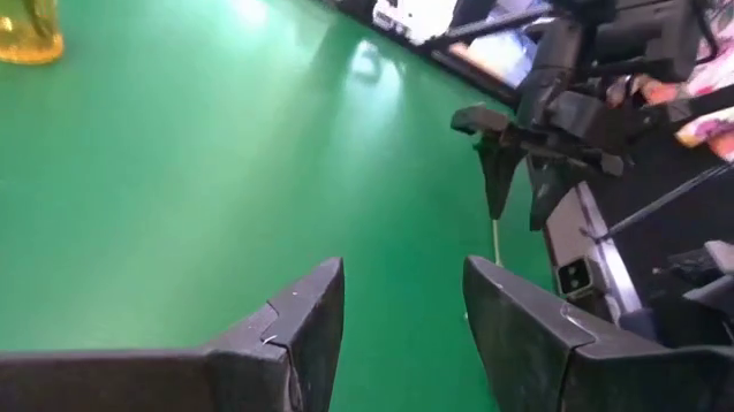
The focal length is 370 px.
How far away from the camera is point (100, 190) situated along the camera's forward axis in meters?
0.287

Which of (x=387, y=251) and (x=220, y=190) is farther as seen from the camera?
(x=387, y=251)

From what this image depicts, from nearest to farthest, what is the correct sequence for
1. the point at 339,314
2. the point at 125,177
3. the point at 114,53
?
the point at 339,314, the point at 125,177, the point at 114,53

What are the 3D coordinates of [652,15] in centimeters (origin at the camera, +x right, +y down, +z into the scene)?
(24.2, -16.2, 31.3)

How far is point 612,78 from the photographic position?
1.134 ft

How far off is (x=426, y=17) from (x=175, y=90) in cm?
53.5

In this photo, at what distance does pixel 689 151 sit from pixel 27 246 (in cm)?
288.9

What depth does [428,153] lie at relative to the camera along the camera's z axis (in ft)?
1.721

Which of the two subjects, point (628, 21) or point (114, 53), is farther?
point (114, 53)

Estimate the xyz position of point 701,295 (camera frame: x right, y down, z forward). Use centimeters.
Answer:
(107.8, 28.8, 117.9)

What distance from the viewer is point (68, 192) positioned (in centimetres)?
27.5

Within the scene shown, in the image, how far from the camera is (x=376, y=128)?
1.649 feet

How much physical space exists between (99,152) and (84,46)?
136 millimetres

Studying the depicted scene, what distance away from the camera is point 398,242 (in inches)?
15.65

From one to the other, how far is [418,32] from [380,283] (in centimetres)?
53.4

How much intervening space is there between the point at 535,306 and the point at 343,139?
1.326 feet

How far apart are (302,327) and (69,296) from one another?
0.829 feet

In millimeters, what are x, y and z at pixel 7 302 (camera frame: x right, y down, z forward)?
(-215, 58, 223)

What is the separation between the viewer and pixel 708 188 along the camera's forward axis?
201.8cm

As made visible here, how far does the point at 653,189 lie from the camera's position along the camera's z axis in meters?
2.323

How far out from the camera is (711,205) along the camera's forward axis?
77.72 inches

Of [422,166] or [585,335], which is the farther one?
[422,166]

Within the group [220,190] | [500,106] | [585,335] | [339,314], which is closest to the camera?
[585,335]
